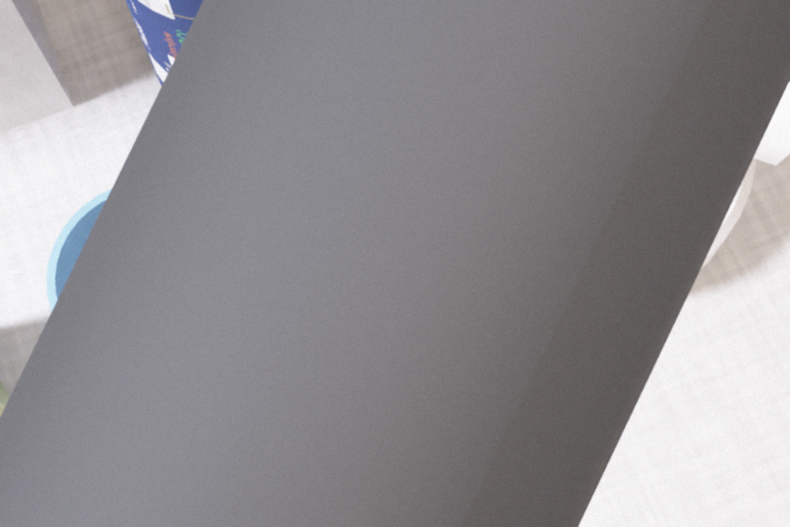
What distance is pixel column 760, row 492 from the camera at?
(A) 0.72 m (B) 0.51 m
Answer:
(B)
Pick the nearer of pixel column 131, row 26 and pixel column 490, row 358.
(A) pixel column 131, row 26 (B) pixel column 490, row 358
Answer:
(B)
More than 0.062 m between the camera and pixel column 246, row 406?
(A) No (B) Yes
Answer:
(B)
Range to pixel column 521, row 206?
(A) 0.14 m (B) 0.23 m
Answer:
(A)
